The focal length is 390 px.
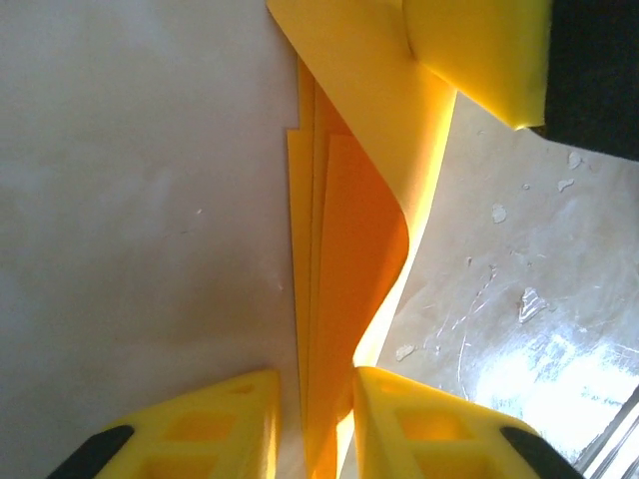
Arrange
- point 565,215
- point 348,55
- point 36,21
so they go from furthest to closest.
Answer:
point 565,215
point 348,55
point 36,21

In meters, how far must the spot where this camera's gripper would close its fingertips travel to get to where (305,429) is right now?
0.01

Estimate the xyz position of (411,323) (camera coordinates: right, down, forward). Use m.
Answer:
(0.029, 0.024, 0.114)

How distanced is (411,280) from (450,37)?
0.06m

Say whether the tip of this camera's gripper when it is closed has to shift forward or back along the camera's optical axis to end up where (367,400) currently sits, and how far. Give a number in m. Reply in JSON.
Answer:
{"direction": "back", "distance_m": 0.020}

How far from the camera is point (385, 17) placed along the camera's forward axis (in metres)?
0.09

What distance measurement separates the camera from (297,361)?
0.313ft

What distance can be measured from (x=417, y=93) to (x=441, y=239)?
44 millimetres

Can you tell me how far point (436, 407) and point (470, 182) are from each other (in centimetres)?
7.2

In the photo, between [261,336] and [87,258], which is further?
[261,336]

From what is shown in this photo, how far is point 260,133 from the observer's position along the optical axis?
0.270 feet

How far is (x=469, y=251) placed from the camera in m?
0.12

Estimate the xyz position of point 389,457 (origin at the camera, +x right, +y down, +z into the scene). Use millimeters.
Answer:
(11, 31, 56)

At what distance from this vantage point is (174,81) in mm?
72

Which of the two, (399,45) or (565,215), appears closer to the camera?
(399,45)

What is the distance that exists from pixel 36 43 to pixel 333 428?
3.87 inches

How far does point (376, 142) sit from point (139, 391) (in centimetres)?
7.2

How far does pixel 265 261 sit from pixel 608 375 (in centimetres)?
19.9

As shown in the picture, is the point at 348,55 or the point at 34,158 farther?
the point at 348,55

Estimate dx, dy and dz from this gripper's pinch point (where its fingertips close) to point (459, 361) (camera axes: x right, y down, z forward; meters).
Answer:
(0.048, 0.005, 0.035)

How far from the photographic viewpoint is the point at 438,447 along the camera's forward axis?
0.06m

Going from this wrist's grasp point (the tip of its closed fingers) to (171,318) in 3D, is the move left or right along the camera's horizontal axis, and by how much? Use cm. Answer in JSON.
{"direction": "left", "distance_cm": 2.9}

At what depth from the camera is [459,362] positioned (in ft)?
0.42

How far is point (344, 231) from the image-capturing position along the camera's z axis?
89 millimetres

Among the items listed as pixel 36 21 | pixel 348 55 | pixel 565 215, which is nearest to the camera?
pixel 36 21

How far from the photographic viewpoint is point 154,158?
0.237ft

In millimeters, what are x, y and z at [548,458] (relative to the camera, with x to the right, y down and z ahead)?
(34, 31, 56)
